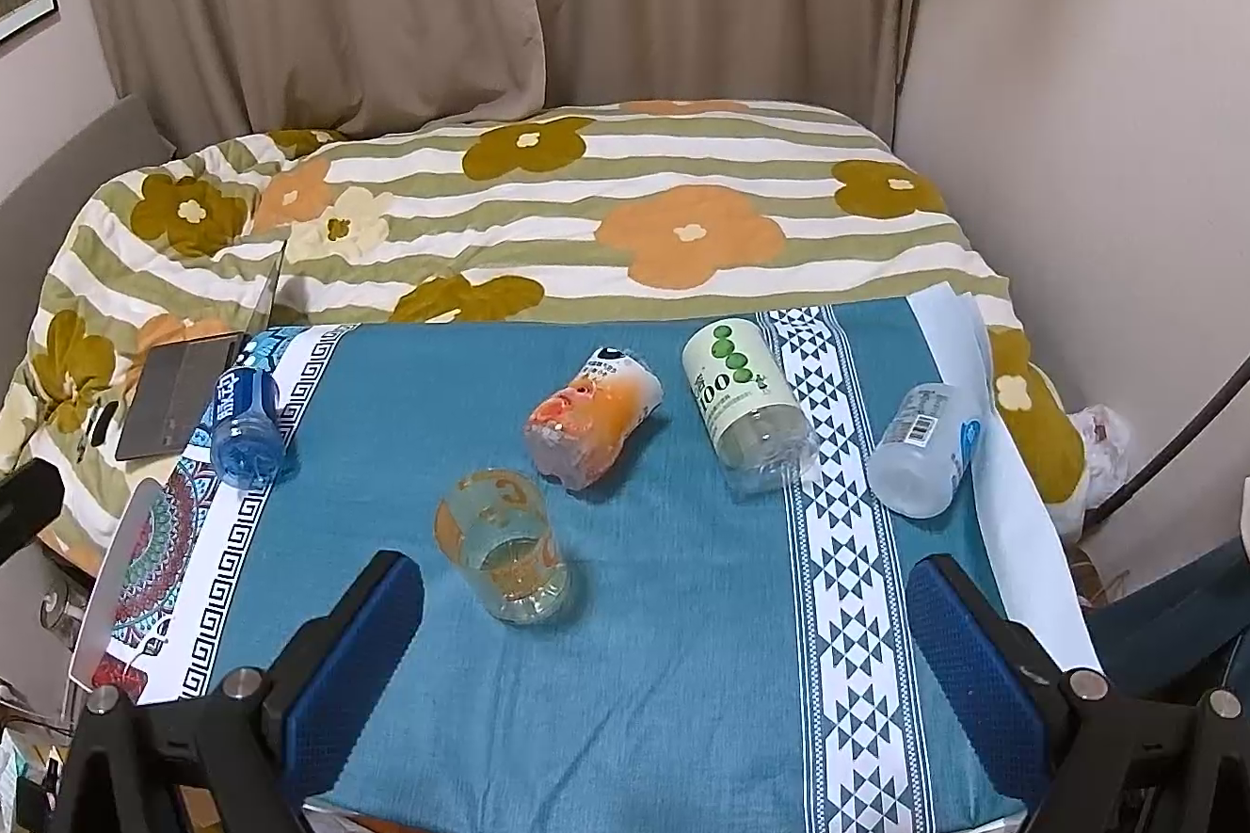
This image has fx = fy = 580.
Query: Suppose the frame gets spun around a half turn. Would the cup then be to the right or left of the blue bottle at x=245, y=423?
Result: left
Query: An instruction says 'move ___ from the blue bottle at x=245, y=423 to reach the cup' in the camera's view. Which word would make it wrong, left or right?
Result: left
